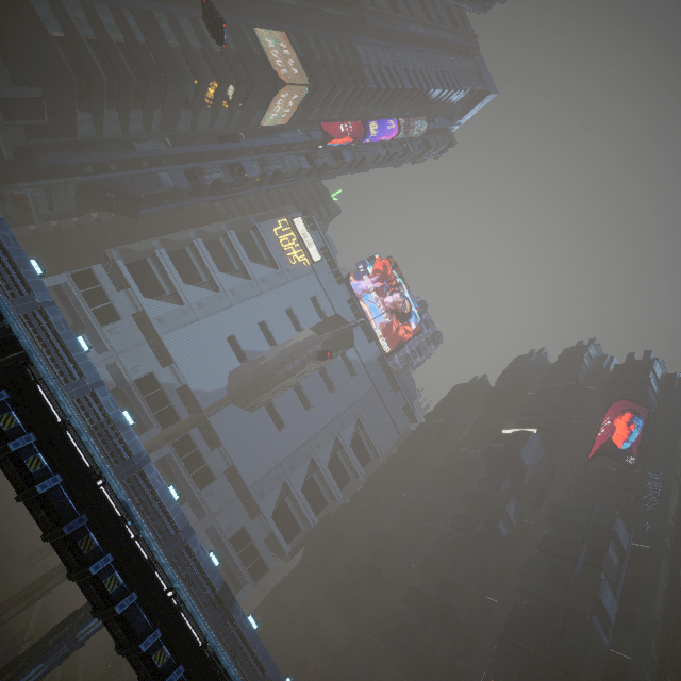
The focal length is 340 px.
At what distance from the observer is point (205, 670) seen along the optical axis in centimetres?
1024

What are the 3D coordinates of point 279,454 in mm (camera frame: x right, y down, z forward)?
(-9810, 18340, 54594)

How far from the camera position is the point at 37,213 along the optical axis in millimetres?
42531

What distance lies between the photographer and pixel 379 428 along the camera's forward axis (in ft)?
221

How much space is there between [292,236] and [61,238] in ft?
127

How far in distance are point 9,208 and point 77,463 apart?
156ft

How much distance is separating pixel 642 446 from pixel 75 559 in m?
61.8

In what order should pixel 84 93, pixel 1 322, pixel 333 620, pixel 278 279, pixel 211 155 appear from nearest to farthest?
pixel 1 322
pixel 84 93
pixel 333 620
pixel 211 155
pixel 278 279

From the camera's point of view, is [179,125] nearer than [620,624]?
No

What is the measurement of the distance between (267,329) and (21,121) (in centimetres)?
3711

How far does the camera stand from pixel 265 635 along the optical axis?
1945 inches

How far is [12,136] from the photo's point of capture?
36031 millimetres

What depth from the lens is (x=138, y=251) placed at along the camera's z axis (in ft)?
171

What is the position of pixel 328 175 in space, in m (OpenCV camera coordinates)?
(-2.62, -35.44, 72.94)

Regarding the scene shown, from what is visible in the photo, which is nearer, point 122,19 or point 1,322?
point 1,322

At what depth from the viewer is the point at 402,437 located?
244ft

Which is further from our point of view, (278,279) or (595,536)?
(278,279)

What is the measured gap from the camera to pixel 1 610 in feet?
97.4

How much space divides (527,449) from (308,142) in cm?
6409

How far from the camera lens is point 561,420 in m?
60.0

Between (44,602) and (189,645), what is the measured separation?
45965mm

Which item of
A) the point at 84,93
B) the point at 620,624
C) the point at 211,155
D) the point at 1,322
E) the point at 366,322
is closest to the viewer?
the point at 1,322

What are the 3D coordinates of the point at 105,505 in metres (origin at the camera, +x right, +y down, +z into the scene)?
(-6.70, 4.73, 9.73)
